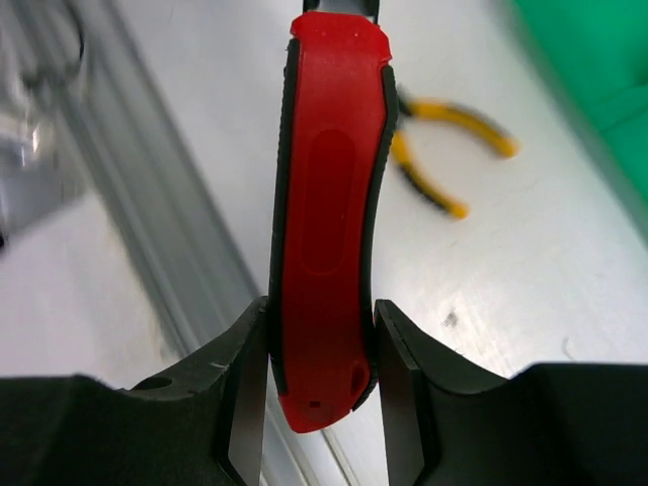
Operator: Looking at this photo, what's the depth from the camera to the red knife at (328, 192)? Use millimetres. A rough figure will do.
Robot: 116
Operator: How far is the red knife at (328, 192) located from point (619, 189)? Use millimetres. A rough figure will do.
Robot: 253
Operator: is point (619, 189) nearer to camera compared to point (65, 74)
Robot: Yes.
